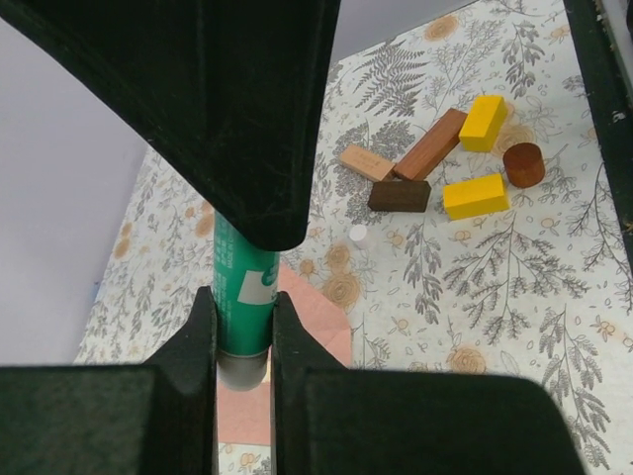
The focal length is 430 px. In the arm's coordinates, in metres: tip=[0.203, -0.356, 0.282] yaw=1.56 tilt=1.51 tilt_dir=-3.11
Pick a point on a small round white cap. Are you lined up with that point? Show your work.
Small round white cap: pixel (241, 370)
Spot straight below the gripper: (458, 432)
Error right in the picture ≈ 0.001 m
Error up in the picture ≈ -0.029 m, ignoring height (the point only appears above the landing spot because of the viewpoint)
Picture right, in the arm's axes = (cos(yaw), sin(yaw)) = (cos(1.56), sin(1.56)) = (0.011, 1.000)
Picture up, in the arm's axes = (-sin(yaw), cos(yaw)) = (-1.000, 0.011)
Move = error right * picture right + error up * picture up = 0.001 * (0.011, 1.000) + (-0.029) * (-1.000, 0.011) = (0.029, 0.001) m
New position = tip + move = (0.203, -0.356) + (0.029, 0.001) = (0.232, -0.355) m
Distance to move = sqrt(0.029^2 + 0.001^2) = 0.029 m
Lined up (within 0.02 m)? 0.029 >= 0.02, so no
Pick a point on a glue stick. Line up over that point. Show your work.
Glue stick: pixel (244, 264)
Spot straight below the gripper: (458, 432)
Error right in the picture ≈ 0.020 m, ignoring height (the point only appears left of the landing spot because of the viewpoint)
Error up in the picture ≈ -0.011 m, ignoring height (the point only appears above the landing spot because of the viewpoint)
Picture right, in the arm's axes = (cos(yaw), sin(yaw)) = (cos(1.56), sin(1.56)) = (0.011, 1.000)
Picture up, in the arm's axes = (-sin(yaw), cos(yaw)) = (-1.000, 0.011)
Move = error right * picture right + error up * picture up = 0.020 * (0.011, 1.000) + (-0.011) * (-1.000, 0.011) = (0.011, 0.020) m
New position = tip + move = (0.203, -0.356) + (0.011, 0.020) = (0.214, -0.336) m
Distance to move = sqrt(0.011^2 + 0.020^2) = 0.023 m
Lined up before moving (within 0.02 m)? 0.023 >= 0.02, so no
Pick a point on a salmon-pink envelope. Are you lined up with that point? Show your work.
Salmon-pink envelope: pixel (241, 406)
Spot straight below the gripper: (458, 432)
Error right in the picture ≈ -0.210 m
Error up in the picture ≈ 0.052 m
Picture right, in the arm's axes = (cos(yaw), sin(yaw)) = (cos(1.56), sin(1.56)) = (0.011, 1.000)
Picture up, in the arm's axes = (-sin(yaw), cos(yaw)) = (-1.000, 0.011)
Move = error right * picture right + error up * picture up = -0.210 * (0.011, 1.000) + 0.052 * (-1.000, 0.011) = (-0.054, -0.209) m
New position = tip + move = (0.203, -0.356) + (-0.054, -0.209) = (0.149, -0.565) m
Distance to move = sqrt((-0.054)^2 + (-0.209)^2) = 0.216 m
Lined up (within 0.02 m)? 0.216 >= 0.02, so no
